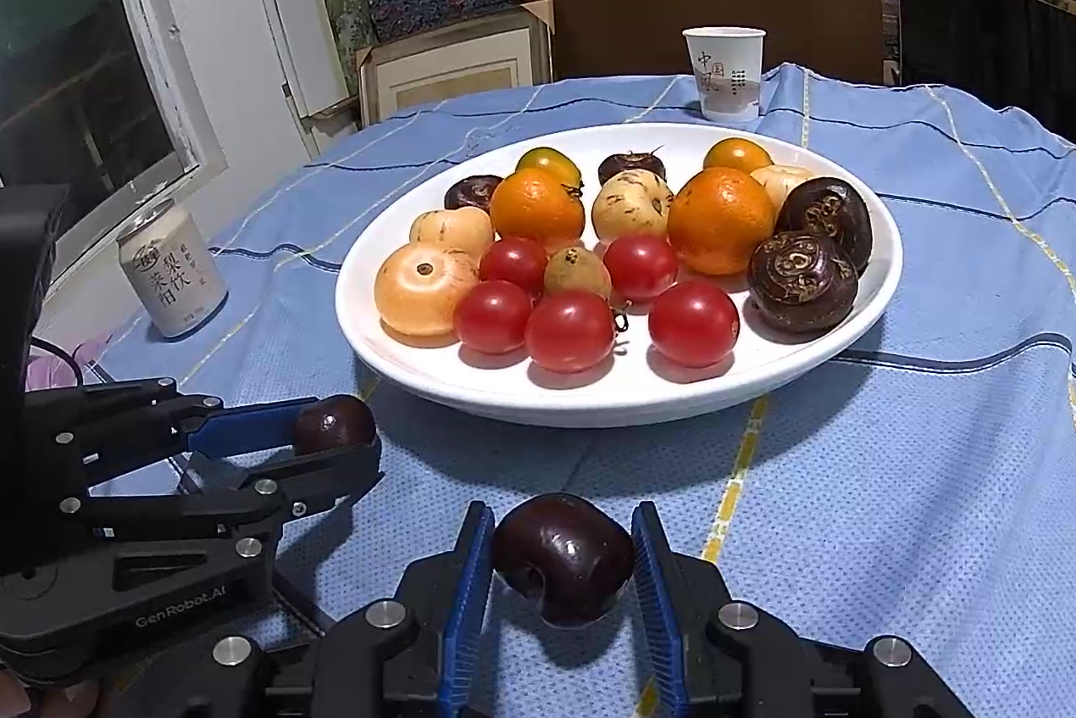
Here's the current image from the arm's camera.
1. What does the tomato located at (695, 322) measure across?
0.031 meters.
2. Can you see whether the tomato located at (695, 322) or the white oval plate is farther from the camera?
The tomato.
